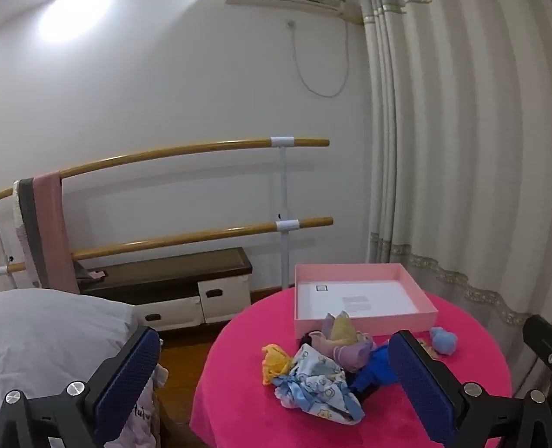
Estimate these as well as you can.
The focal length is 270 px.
What's the depth of point 256,420 in this frame?
1: 23 cm
2: 34 cm
2

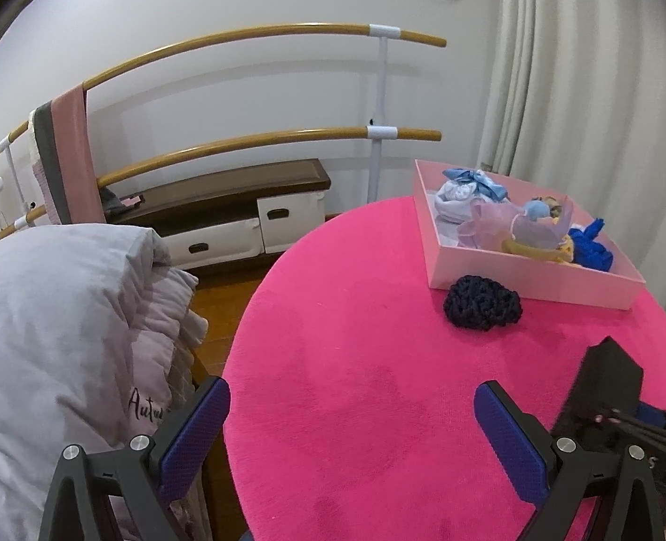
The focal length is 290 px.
What's the depth of point 304,365 in this frame?
1: 181 cm
2: 24 cm
3: 47 cm
4: 92 cm
2

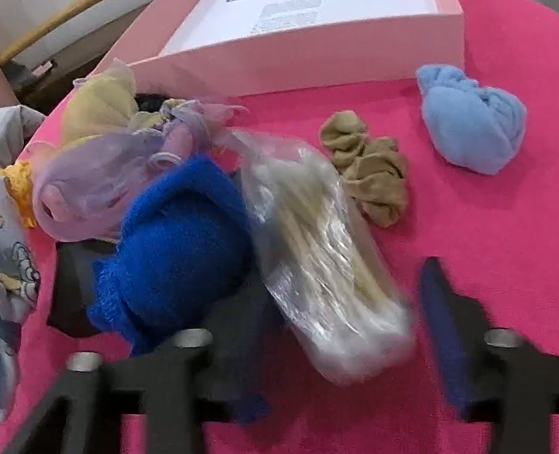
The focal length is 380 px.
What's the depth of point 454,46 in this frame?
1: 75 cm
2: 149 cm
3: 19 cm
4: 38 cm
3

